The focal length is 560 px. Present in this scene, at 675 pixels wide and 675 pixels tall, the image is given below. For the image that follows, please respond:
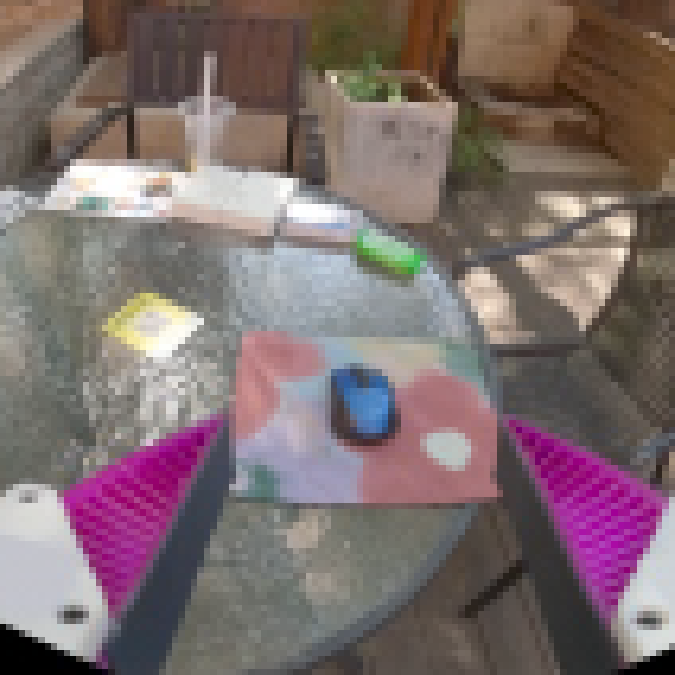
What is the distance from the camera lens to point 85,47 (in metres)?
2.80

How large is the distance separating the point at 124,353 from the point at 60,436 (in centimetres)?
12.3

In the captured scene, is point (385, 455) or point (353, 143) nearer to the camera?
point (385, 455)

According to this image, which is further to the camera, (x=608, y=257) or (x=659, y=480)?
(x=608, y=257)

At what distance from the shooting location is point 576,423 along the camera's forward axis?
3.320 feet

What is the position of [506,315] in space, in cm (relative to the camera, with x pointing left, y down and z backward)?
(-57.3, -6.3, -184.6)

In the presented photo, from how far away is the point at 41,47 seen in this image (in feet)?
7.21

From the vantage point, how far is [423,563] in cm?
42.5

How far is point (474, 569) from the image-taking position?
3.813ft

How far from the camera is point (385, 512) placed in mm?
462

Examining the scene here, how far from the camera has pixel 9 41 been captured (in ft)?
8.82

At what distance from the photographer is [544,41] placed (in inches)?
127.80

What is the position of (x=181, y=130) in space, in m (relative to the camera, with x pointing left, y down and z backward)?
(0.694, -0.876, -2.246)

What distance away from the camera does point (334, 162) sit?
2.06m

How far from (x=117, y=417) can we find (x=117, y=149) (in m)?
2.00

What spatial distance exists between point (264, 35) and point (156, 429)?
1.16m

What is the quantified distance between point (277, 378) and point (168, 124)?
79.43 inches

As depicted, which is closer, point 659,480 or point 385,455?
point 385,455

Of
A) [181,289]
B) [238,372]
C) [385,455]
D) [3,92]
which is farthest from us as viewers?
[3,92]

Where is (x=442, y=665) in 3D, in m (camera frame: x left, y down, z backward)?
(-0.199, 0.695, -0.984)

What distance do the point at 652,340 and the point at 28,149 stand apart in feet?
8.46

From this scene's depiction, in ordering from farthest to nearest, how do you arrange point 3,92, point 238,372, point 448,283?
point 3,92 > point 448,283 > point 238,372

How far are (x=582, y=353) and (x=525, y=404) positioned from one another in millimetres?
236
